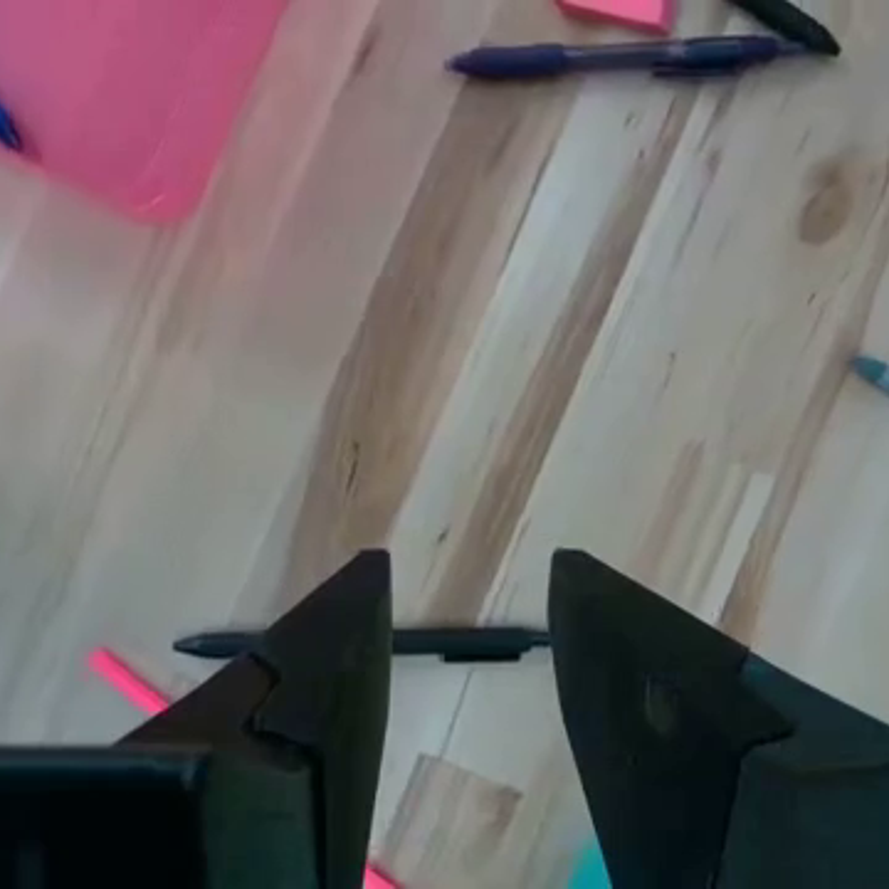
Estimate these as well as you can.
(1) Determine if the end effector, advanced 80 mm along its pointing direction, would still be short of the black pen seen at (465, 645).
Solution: Yes
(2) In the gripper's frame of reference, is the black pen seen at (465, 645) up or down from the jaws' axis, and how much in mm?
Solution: Down by 122 mm
